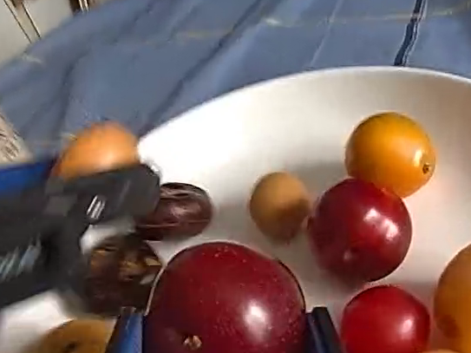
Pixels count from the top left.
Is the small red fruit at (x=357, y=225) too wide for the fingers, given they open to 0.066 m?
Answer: no
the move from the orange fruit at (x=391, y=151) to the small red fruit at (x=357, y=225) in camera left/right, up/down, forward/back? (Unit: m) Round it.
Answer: left by 0.02, down by 0.03, back by 0.02
